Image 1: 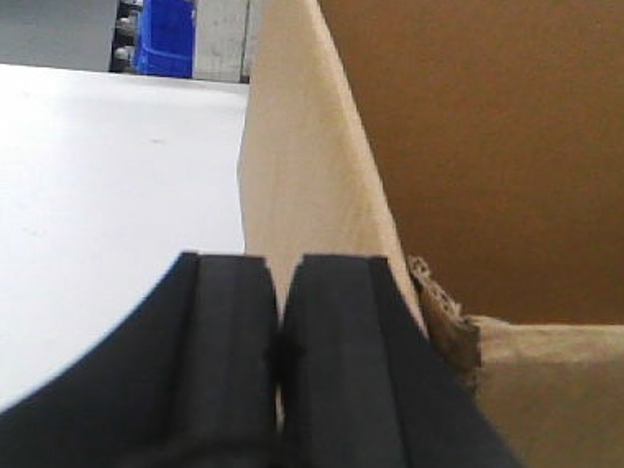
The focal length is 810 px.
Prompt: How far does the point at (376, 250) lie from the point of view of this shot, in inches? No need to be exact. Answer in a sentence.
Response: The z-distance from the camera to the point at (376, 250) is 7 inches.

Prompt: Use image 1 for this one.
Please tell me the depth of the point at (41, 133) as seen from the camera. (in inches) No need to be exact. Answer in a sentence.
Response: From where the picture was taken, the point at (41, 133) is about 27 inches away.

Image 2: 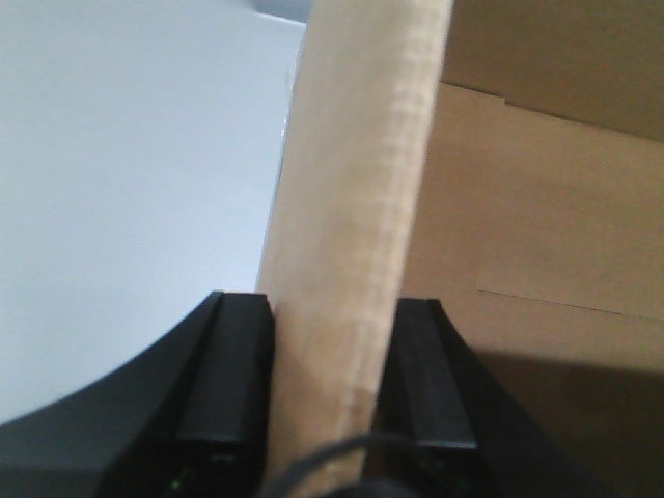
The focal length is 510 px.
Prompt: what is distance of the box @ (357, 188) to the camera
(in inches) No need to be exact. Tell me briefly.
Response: The camera depth at the box @ (357, 188) is 3 inches.

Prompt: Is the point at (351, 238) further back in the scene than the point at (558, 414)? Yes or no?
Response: no

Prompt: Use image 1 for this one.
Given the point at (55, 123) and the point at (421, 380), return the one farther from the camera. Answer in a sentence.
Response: Between the point at (55, 123) and the point at (421, 380), the greater distance from the camera belongs to the point at (55, 123).

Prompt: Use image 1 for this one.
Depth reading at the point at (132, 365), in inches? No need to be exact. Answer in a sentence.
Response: The estimated depth of the point at (132, 365) from the camera is 3 inches.

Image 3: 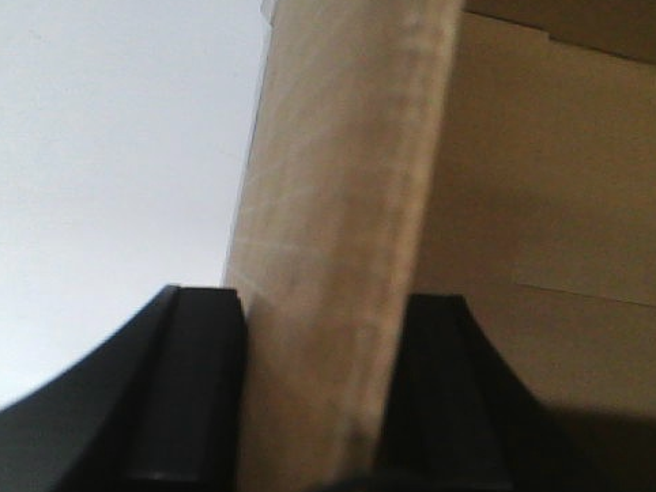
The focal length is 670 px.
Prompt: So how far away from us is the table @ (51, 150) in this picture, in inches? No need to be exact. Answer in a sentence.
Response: From where the picture was taken, the table @ (51, 150) is about 16 inches away.

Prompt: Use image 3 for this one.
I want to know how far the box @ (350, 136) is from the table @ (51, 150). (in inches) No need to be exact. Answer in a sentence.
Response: Measured in 3D, the distance from the box @ (350, 136) to the table @ (51, 150) is 14 inches.

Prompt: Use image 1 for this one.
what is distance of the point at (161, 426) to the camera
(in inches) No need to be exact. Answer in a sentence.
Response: Along the camera's viewing axis, the point at (161, 426) is 3 inches out.

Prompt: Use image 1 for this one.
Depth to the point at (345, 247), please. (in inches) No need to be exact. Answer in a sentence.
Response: The point at (345, 247) appears at a camera distance of 8 inches.

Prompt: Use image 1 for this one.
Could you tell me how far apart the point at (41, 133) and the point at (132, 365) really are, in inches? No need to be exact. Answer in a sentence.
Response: Going straight from the point at (41, 133) to the point at (132, 365) covers 25 inches.

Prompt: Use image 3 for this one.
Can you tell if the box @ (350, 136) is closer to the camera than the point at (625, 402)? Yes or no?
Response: yes

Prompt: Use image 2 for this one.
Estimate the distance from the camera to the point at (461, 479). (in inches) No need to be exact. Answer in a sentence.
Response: The point at (461, 479) has a depth from the camera of 3 inches.

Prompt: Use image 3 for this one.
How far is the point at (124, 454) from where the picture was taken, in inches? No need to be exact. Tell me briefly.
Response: The depth of the point at (124, 454) is 3 inches.

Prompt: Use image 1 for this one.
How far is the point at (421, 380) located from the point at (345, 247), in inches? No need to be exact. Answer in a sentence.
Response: The 3D distance between the point at (421, 380) and the point at (345, 247) comes to 5 inches.

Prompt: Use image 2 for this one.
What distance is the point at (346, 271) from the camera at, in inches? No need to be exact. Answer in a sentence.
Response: The z-distance from the camera to the point at (346, 271) is 3 inches.

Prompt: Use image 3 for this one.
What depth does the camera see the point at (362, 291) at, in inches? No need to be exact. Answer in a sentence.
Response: Looking through the camera, the point at (362, 291) is about 3 inches away.

